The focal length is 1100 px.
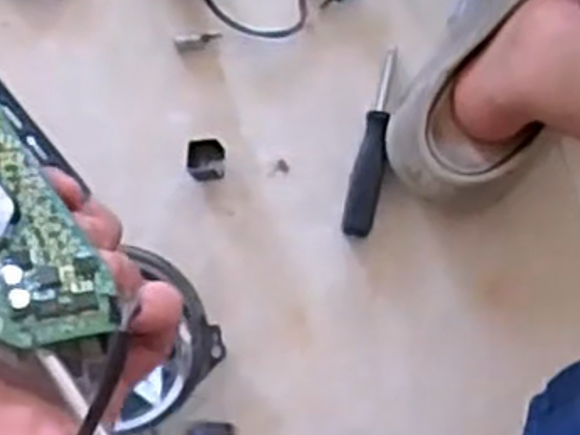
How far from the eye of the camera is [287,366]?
82.7 centimetres

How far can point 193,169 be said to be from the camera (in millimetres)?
810

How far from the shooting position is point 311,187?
32.85 inches

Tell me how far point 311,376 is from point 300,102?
0.689 feet

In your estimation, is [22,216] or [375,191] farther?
[375,191]

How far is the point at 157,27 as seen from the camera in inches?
32.96

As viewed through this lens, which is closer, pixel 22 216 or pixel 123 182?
pixel 22 216

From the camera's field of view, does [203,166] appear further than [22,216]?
Yes

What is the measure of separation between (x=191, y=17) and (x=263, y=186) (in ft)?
0.457

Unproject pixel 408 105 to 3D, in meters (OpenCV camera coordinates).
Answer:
(0.090, -0.084, 0.824)

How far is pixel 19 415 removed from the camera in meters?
0.316

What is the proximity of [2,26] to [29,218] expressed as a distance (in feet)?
1.720

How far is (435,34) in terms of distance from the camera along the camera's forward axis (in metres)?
0.857

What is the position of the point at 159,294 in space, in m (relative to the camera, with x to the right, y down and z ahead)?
(-0.042, 0.025, 0.354)

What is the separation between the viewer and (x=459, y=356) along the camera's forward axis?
2.755ft

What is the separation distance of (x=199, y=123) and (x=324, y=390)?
0.224m

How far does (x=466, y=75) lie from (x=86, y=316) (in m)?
0.532

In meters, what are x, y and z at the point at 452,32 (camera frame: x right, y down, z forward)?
(0.124, -0.141, 0.833)

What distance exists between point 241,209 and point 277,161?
4.6 cm

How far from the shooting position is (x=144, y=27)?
32.96 inches

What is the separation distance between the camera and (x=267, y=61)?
0.844 m
